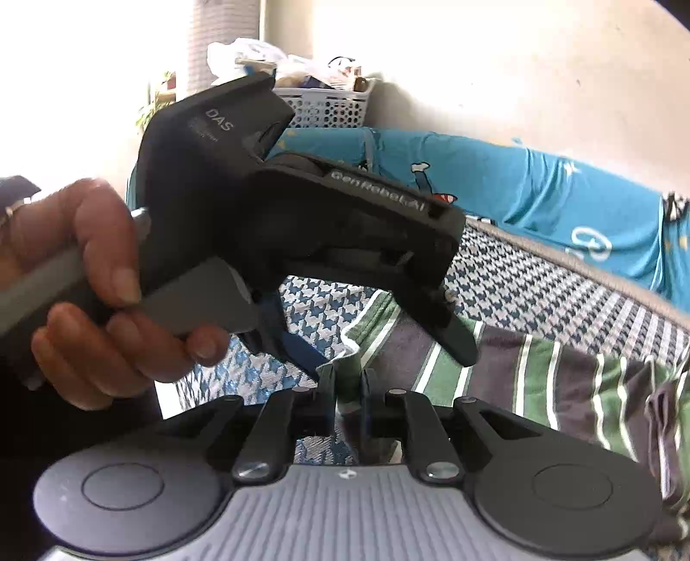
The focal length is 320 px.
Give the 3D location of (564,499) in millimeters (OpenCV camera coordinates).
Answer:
(40, 36, 41)

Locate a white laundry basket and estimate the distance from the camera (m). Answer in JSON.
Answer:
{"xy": [324, 108], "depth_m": 0.722}

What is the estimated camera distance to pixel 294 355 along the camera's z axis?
0.606ft

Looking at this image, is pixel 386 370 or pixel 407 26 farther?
pixel 407 26

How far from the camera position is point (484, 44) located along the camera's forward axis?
0.513m

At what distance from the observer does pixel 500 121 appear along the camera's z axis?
0.570 m

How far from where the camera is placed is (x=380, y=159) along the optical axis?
74.3 cm

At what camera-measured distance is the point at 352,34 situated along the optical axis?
2.603 feet

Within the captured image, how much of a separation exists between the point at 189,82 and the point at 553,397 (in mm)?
1437

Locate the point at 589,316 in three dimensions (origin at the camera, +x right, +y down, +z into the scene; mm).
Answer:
(285, 18, 302)

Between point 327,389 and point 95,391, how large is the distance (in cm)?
8.7

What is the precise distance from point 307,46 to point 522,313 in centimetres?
126.1

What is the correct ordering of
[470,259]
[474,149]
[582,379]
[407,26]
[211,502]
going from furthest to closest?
[407,26], [474,149], [470,259], [582,379], [211,502]

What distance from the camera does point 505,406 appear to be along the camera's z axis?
0.205 metres

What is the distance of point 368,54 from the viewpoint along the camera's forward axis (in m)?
0.777

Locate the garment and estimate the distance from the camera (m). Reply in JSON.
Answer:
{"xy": [539, 371], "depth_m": 0.229}

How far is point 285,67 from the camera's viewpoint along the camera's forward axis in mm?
623

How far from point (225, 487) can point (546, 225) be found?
0.581 m

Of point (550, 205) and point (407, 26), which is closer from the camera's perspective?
point (550, 205)
